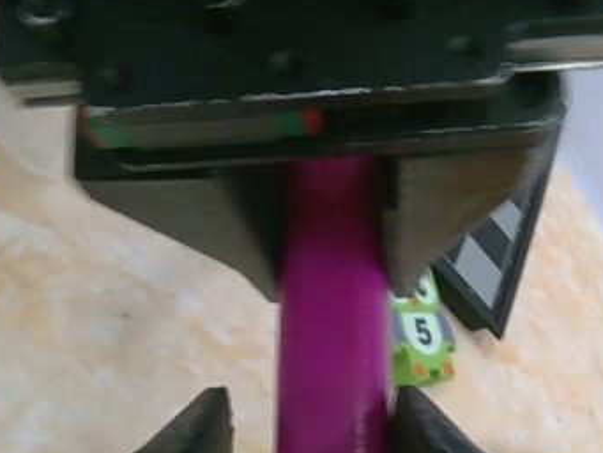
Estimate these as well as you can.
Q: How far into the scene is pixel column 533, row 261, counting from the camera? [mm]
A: 574 millimetres.
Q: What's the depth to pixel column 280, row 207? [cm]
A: 14.9 centimetres.
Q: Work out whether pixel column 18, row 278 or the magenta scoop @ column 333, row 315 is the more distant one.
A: Pixel column 18, row 278.
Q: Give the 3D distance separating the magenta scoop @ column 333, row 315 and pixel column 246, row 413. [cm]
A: 21.2 centimetres.
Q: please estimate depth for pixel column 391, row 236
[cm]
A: 13.3 centimetres.
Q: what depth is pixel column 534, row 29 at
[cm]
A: 8.8 centimetres.
